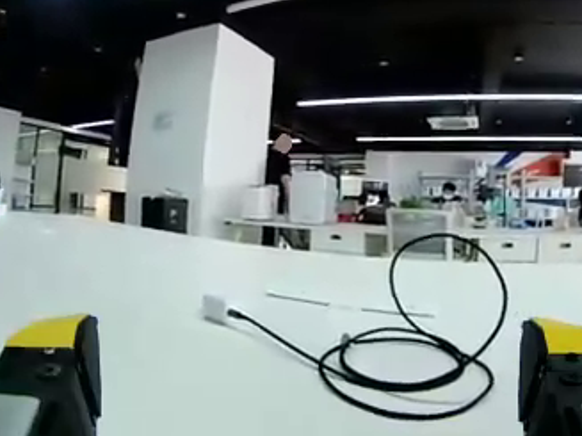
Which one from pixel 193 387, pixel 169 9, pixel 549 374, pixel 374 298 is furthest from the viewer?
pixel 169 9

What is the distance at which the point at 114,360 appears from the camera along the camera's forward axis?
345 mm

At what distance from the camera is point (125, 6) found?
3.132m

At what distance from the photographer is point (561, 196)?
5.256m

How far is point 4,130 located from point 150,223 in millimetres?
4436

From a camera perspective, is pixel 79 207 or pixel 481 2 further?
pixel 79 207

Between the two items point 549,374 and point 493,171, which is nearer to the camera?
point 549,374

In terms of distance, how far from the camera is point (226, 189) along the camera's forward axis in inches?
142.87

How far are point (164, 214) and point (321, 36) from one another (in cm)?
261.9

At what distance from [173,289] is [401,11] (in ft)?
11.925

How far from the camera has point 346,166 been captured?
599.0cm

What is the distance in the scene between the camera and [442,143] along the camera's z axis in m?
5.777

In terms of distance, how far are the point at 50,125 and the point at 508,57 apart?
724.3 centimetres

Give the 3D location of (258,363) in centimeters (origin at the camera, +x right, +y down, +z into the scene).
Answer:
(-3.5, 16.0, 38.7)

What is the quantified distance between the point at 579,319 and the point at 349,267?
25.48 inches

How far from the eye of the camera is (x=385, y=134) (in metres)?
5.755

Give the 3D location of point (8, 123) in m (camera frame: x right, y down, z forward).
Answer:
(-4.977, -1.423, 5.027)

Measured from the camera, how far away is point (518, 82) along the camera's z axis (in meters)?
4.402

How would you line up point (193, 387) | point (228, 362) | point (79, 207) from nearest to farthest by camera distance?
point (193, 387) → point (228, 362) → point (79, 207)

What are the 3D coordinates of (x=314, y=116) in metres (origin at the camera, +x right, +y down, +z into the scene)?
(0.368, -1.610, 5.810)

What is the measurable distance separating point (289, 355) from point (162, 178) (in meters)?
3.368

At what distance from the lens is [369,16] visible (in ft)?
11.232

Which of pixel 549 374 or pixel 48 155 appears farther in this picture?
pixel 48 155
